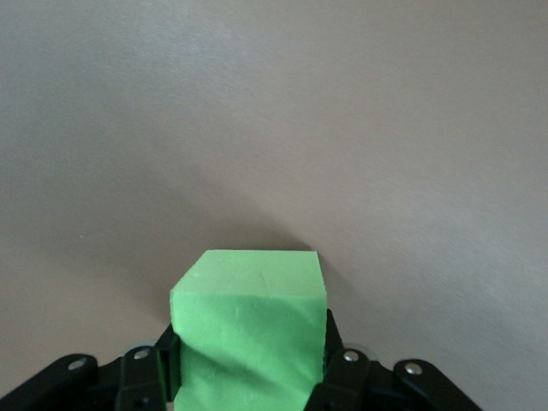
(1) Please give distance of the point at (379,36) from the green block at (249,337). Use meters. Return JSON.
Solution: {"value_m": 0.151}
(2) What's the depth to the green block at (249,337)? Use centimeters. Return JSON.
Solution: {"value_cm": 12.2}
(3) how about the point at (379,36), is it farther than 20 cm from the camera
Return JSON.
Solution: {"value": false}
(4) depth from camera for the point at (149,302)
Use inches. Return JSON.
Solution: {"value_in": 7.4}
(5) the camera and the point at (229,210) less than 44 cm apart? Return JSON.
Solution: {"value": true}
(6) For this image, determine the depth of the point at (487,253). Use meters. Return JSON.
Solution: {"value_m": 0.173}
